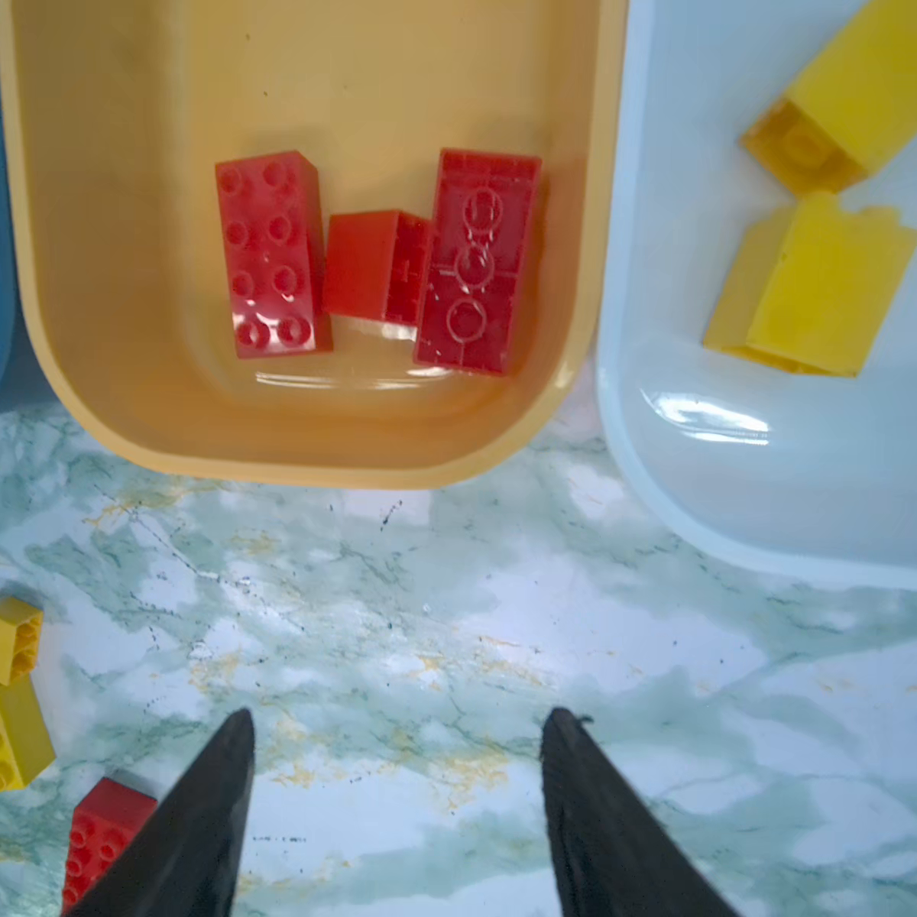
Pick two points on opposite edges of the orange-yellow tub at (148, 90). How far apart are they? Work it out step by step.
Physical span: about 16.2 cm
Edge pixels: (17, 244), (605, 244)
Span in pixels = 605 - 17 = 588 px
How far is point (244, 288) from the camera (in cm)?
18.4
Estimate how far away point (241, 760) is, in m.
0.091
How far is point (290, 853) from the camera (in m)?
0.242
